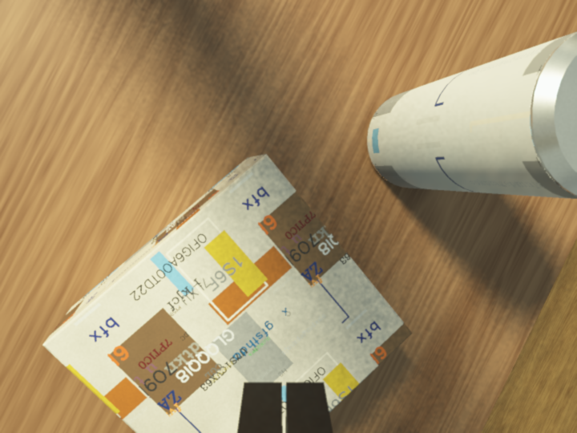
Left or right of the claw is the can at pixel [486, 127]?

Right.

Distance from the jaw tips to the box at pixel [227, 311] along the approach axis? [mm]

~74 millimeters.

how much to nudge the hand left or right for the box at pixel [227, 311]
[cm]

Left 2 centimeters.

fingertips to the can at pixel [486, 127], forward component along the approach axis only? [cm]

~5 centimeters.

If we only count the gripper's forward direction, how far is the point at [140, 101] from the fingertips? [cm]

~13 centimeters.

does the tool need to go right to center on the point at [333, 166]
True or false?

True.

